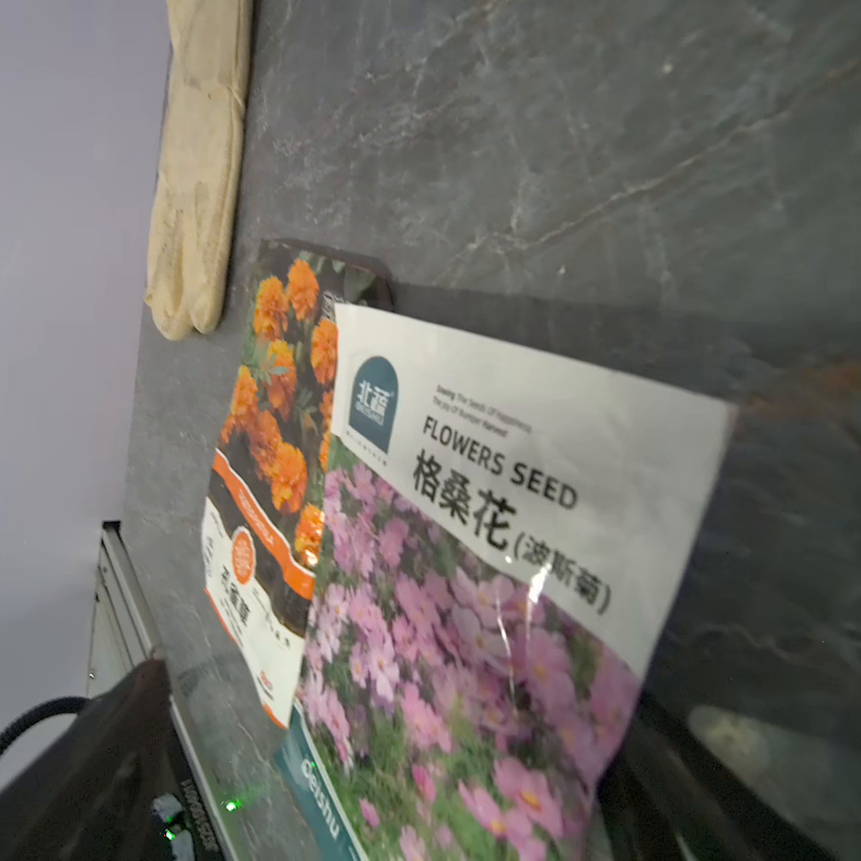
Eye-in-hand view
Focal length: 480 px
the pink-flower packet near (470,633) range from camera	116 millimetres
